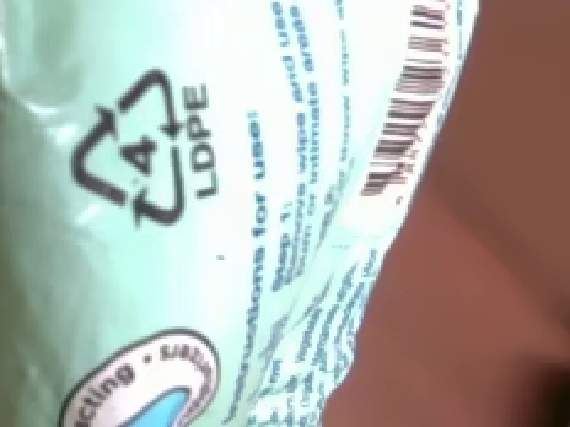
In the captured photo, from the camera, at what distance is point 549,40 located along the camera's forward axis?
584 millimetres

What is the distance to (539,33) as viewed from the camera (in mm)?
584

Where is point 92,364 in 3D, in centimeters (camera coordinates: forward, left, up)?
(5.6, 1.4, -1.1)

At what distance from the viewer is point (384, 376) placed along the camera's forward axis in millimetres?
627

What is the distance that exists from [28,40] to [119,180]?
12 millimetres

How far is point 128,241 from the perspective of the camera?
55 millimetres

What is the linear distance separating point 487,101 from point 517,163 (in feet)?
0.198

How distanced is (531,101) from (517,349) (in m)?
0.213

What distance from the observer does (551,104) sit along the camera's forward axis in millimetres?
619

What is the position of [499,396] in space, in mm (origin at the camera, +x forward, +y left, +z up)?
(692, -163, -143)

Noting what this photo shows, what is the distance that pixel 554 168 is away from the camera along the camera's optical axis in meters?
0.659

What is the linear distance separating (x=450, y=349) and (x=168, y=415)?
2.081 feet

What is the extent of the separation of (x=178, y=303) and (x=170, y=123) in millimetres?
13

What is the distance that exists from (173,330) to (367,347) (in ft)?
1.891

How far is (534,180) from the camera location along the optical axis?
0.675m

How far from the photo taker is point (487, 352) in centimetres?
69.6

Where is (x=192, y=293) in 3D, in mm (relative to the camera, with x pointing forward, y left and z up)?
(58, 7, -6)

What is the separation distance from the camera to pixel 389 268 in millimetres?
656
